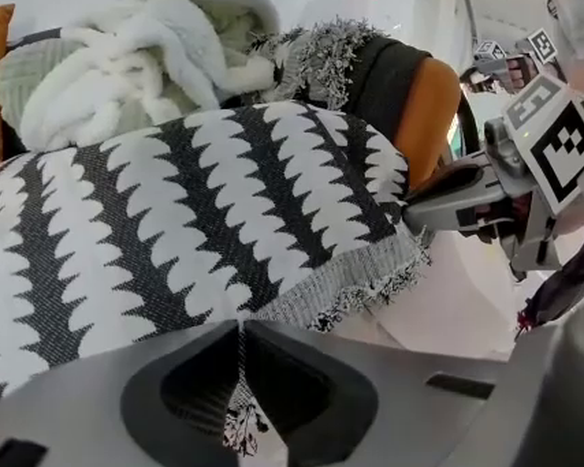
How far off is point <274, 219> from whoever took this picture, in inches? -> 6.0
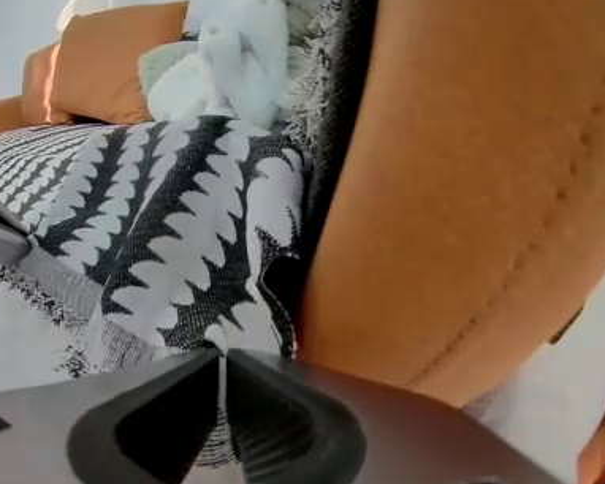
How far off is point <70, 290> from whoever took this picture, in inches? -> 4.6
